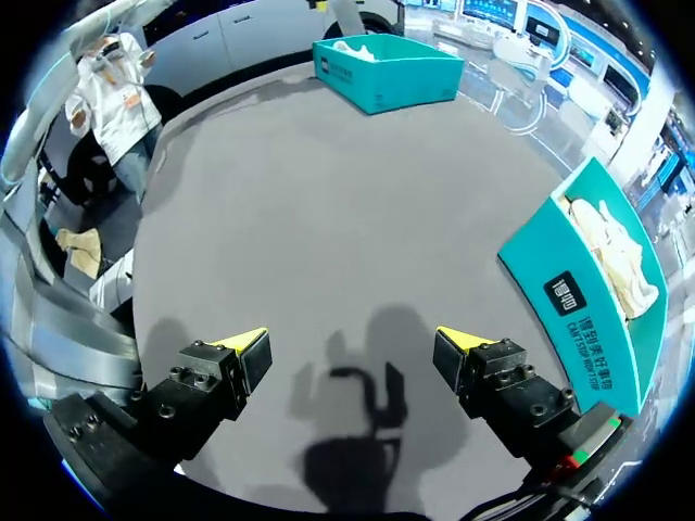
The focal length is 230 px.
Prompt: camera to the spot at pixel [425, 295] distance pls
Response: 28.1 cm

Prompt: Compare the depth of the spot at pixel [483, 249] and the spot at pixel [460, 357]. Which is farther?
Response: The spot at pixel [483, 249]

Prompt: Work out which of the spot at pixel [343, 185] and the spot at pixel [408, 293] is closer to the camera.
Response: The spot at pixel [408, 293]

